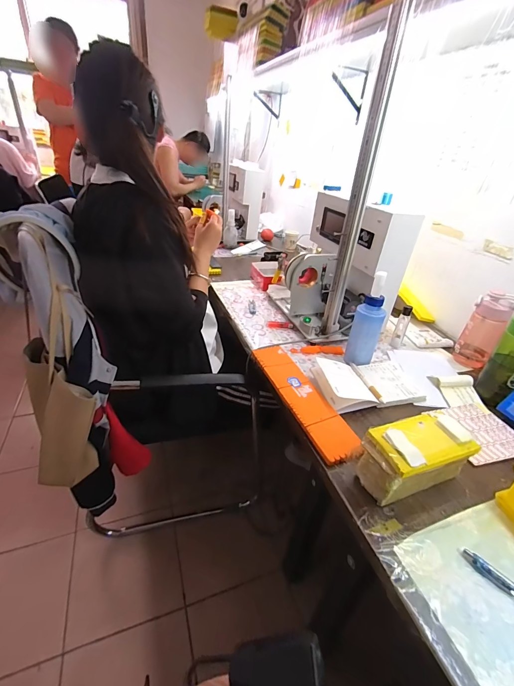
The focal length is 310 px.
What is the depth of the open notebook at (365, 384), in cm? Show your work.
Edges: (318, 389), (425, 395)
Physical size across the view ≈ 23.8 cm
Apparent size = √((425 - 318)² + (395 - 389)²) = 107 px
Distance from the camera = focal length · physical size / apparent size = 310 · 23.8 / 107 = 69.0 cm
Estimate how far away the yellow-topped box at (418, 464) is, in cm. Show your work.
Edges: (356, 476), (467, 430)
Physical size across the view ≈ 18.7 cm
Apparent size = √((467 - 356)² + (476 - 430)²) = 120 px
Distance from the camera = focal length · physical size / apparent size = 310 · 18.7 / 120 = 48.3 cm
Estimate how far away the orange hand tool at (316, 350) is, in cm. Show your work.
Edges: (289, 349), (343, 350)
Physical size across the view ≈ 14.2 cm
Apparent size = √((343 - 289)² + (350 - 349)²) = 54 px
Distance from the camera = focal length · physical size / apparent size = 310 · 14.2 / 54 = 81.5 cm
